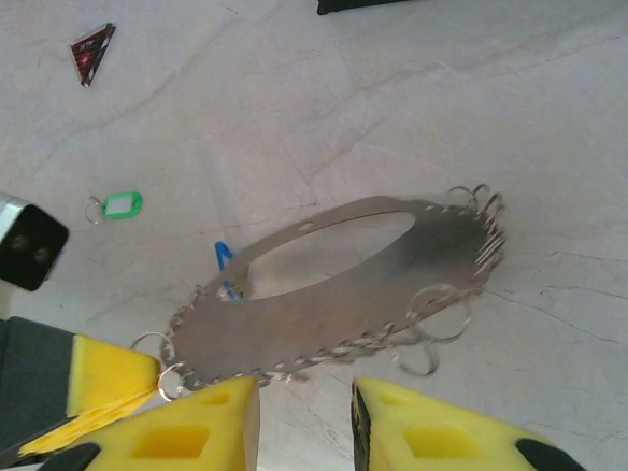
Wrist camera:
**I'd like the distance from the camera to pixel (61,293).
1: 38.1 centimeters
2: 77.3 centimeters**
1

**At what distance from the camera does pixel (71,394) appear?
1: 9.4 centimeters
2: 31.0 centimeters
3: 17.1 centimeters
4: 56.2 centimeters**
3

**Find the real distance, not the image one, between pixel (544,299) and pixel (613,410).
1: 9.9 centimeters
2: 5.3 centimeters**
2

